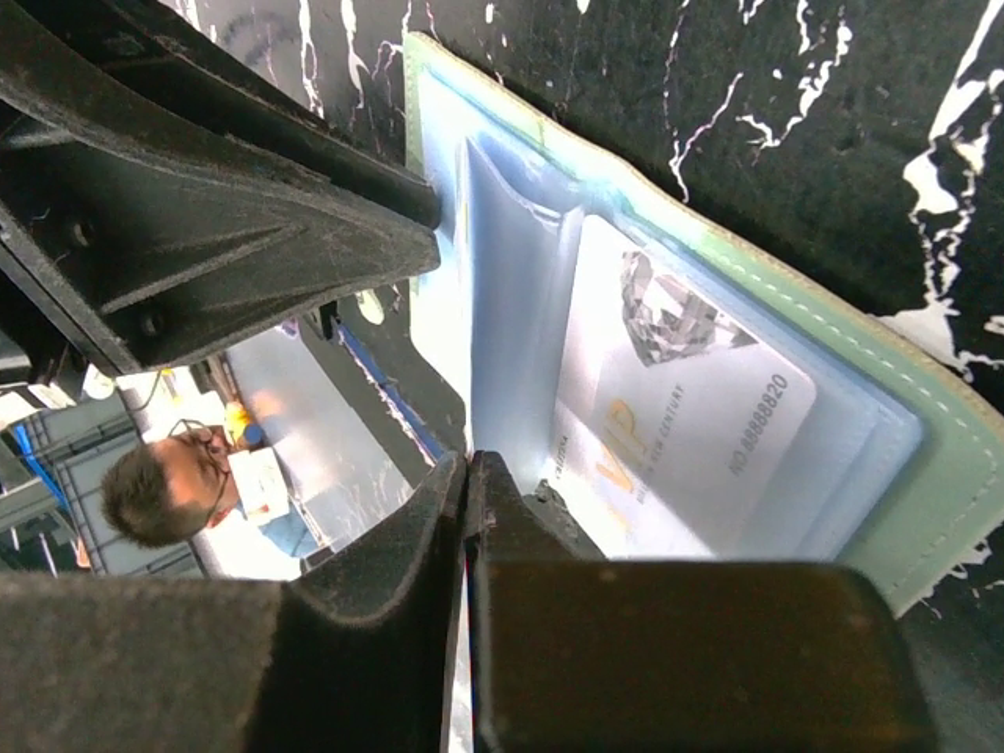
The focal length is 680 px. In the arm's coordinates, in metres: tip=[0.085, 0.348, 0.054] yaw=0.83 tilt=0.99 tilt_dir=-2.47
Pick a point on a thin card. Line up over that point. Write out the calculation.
Thin card: pixel (683, 399)
Spot straight below the gripper: (576, 407)
Offset right in the picture ≈ 0.029 m
Offset up in the picture ≈ 0.026 m
Picture right, in the arm's axes = (cos(yaw), sin(yaw)) = (cos(0.83), sin(0.83)) = (0.675, 0.738)
Picture up, in the arm's axes = (-sin(yaw), cos(yaw)) = (-0.738, 0.675)
Move = offset right × picture right + offset up × picture up = 0.029 × (0.675, 0.738) + 0.026 × (-0.738, 0.675) = (0.000, 0.039) m
Goal = tip + move = (0.085, 0.348) + (0.000, 0.039) = (0.085, 0.387) m
Length of the move = √(0.000² + 0.039²) = 0.039 m
Lined up before the move (within 0.02 m)? 0.039 ≥ 0.02, so no
